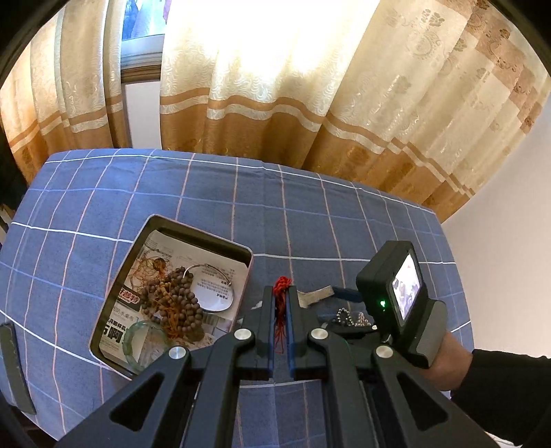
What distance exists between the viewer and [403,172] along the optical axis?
919 millimetres

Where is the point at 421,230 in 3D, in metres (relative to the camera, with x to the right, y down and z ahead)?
(0.387, -0.019, 0.476)

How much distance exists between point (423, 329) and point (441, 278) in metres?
0.385

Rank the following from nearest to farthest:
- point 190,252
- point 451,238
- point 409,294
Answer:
1. point 409,294
2. point 190,252
3. point 451,238

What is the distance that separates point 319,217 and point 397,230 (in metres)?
0.214

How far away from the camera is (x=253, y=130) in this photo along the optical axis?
64.3cm

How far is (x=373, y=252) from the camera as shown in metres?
0.376

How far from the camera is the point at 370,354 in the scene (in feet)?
0.217

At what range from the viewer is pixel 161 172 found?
0.329 meters

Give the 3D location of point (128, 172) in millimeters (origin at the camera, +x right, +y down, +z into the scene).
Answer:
(-274, -119, 308)

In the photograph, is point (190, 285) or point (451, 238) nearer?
point (190, 285)

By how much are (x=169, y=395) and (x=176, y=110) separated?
72.9cm

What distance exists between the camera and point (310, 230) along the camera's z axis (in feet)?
1.189

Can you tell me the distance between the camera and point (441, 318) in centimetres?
15.6

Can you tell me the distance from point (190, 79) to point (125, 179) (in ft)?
1.393

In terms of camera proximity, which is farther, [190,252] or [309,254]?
[309,254]

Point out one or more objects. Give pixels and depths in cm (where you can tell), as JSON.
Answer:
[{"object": "pink tin box", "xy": [245, 276], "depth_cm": 28.1}, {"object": "green jade bangle", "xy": [145, 341]}, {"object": "silver bangle", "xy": [214, 289]}, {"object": "red cord", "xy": [281, 314]}, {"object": "blue checked cloth", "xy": [310, 214], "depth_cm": 38.0}]

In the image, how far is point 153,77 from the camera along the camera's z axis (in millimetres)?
471
